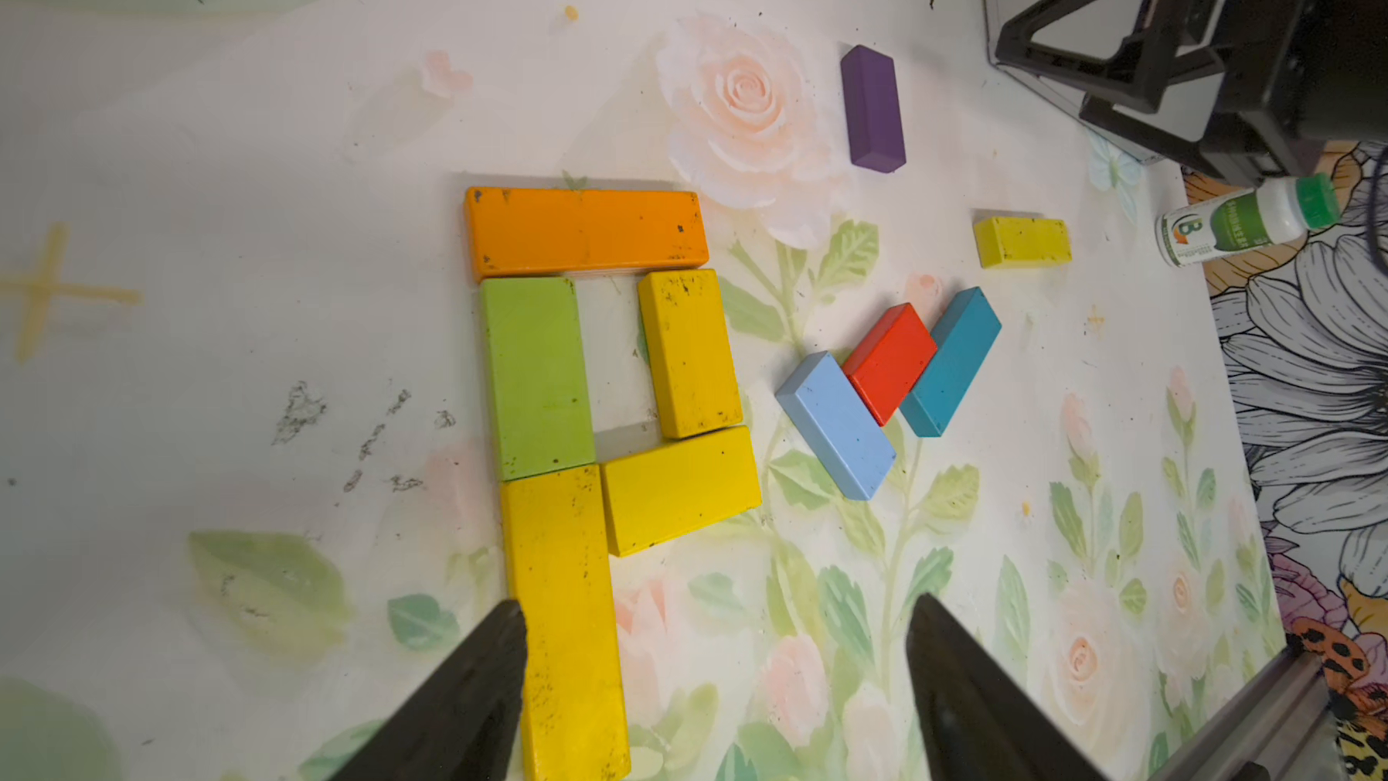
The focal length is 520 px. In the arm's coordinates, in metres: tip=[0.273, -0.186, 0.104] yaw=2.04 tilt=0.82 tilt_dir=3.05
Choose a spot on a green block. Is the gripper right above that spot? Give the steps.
Green block: at (535, 376)
Spot straight below the gripper: (592, 552)
Error right in the image ≈ -0.021 m
Error up in the image ≈ 0.052 m
Image right, in the arm's axes = (cos(yaw), sin(yaw)) = (cos(2.04), sin(2.04)) = (-0.452, 0.892)
Image up, in the arm's axes = (-sin(yaw), cos(yaw)) = (-0.892, -0.452)
Move = error right × image right + error up × image up = -0.021 × (-0.452, 0.892) + 0.052 × (-0.892, -0.452) = (-0.037, -0.042) m
Target = tip + move = (0.273, -0.186) + (-0.037, -0.042) = (0.236, -0.228) m
Distance to move = √((-0.037)² + (-0.042)²) = 0.056 m
Lined up (within 0.02 m)? 0.056 ≥ 0.02, so no
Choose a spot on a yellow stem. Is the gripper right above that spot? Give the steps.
Yellow stem: at (564, 634)
Spot straight below the gripper: (592, 552)
Error right in the image ≈ -0.008 m
Error up in the image ≈ -0.022 m
Image right, in the arm's axes = (cos(yaw), sin(yaw)) = (cos(2.04), sin(2.04)) = (-0.452, 0.892)
Image up, in the arm's axes = (-sin(yaw), cos(yaw)) = (-0.892, -0.452)
Move = error right × image right + error up × image up = -0.008 × (-0.452, 0.892) + (-0.022) × (-0.892, -0.452) = (0.023, 0.003) m
Target = tip + move = (0.273, -0.186) + (0.023, 0.003) = (0.296, -0.183) m
Distance to move = √(0.023² + 0.003²) = 0.023 m
Lined up (within 0.02 m)? 0.023 ≥ 0.02, so no
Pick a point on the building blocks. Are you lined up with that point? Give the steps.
Building blocks: at (586, 233)
Spot straight below the gripper: (592, 552)
Error right in the image ≈ -0.006 m
Error up in the image ≈ 0.101 m
Image right, in the arm's axes = (cos(yaw), sin(yaw)) = (cos(2.04), sin(2.04)) = (-0.452, 0.892)
Image up, in the arm's axes = (-sin(yaw), cos(yaw)) = (-0.892, -0.452)
Move = error right × image right + error up × image up = -0.006 × (-0.452, 0.892) + 0.101 × (-0.892, -0.452) = (-0.087, -0.051) m
Target = tip + move = (0.273, -0.186) + (-0.087, -0.051) = (0.186, -0.237) m
Distance to move = √((-0.087)² + (-0.051)²) = 0.101 m
Lined up (within 0.02 m)? 0.101 ≥ 0.02, so no
